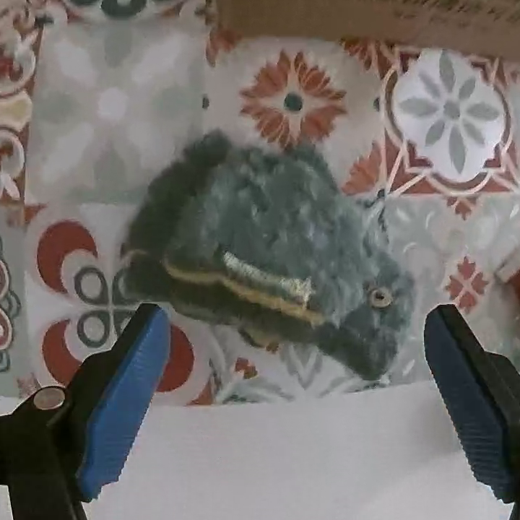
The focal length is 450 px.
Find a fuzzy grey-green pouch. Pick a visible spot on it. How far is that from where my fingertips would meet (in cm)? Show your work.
Where the fingertips would meet: pixel (295, 312), depth ≈ 13.1 cm
Fuzzy grey-green pouch: pixel (274, 256), depth ≈ 16.3 cm
Ahead = object depth - fingertip depth = 16.3 - 13.1 = 3.2 cm
Right of the fingertips ≈ -0.8 cm
Down from the fingertips ≈ -1.3 cm
Total distance = sqrt(ahead^2 + right^2 + down^2) = sqrt(3.2^2 + (-0.8)^2 + (-1.3)^2) = 3.5 cm
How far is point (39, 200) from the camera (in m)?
0.195
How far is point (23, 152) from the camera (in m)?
0.197
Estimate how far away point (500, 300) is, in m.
0.234
